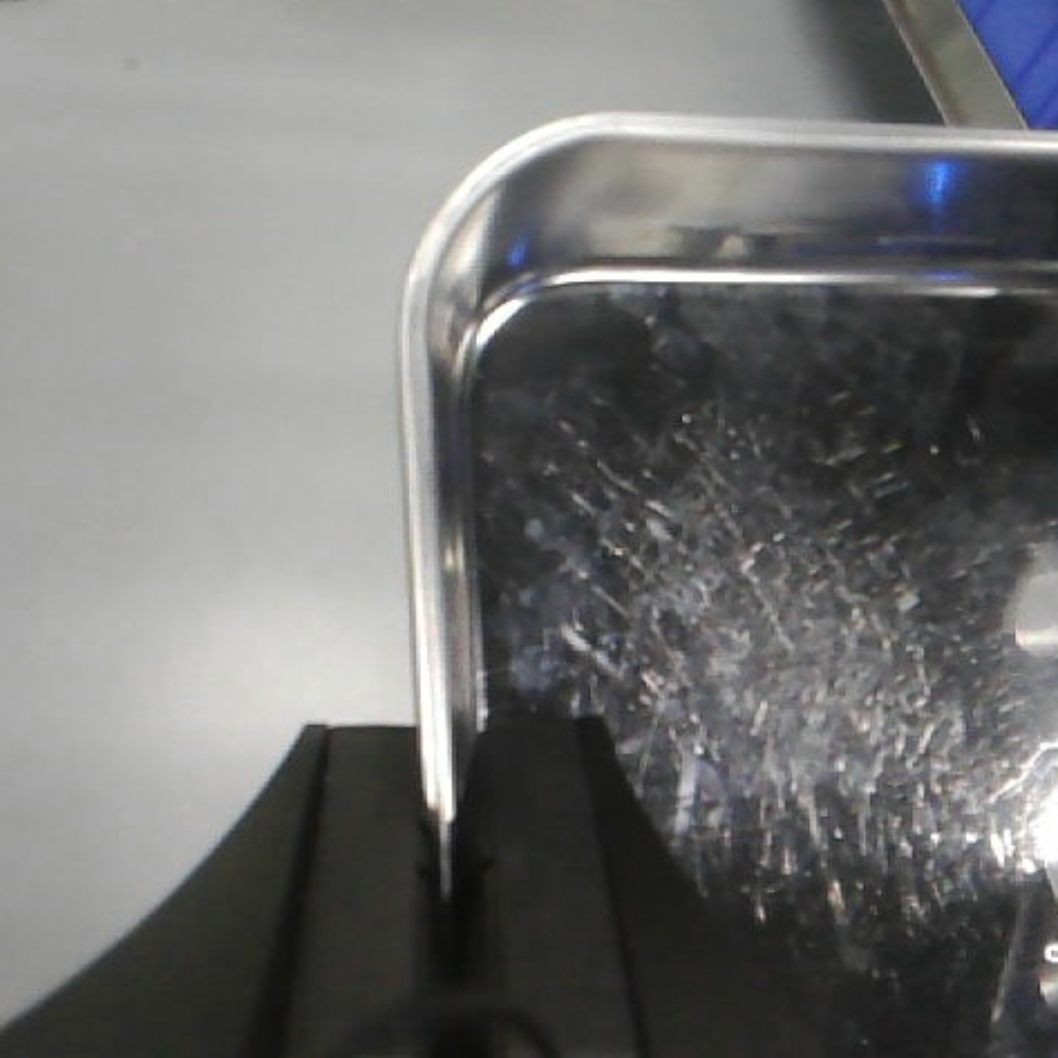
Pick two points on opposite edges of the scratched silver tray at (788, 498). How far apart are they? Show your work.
Physical span: about 13.6 cm
Edge pixels: (788, 128), (788, 976)
Span in the image = 976 - 128 = 848 px
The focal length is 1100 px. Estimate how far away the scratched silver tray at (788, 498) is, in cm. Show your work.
Distance from the camera = focal length * physical span / span in the image = 1100 * 13.6 / 848 = 17.6 cm
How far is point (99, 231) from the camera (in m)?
1.501
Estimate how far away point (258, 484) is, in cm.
142.0
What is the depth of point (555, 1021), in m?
0.081
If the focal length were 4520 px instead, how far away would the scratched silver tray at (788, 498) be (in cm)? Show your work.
Distance from the camera = focal length * physical span / span in the image = 4520 * 13.6 / 848 = 72.5 cm
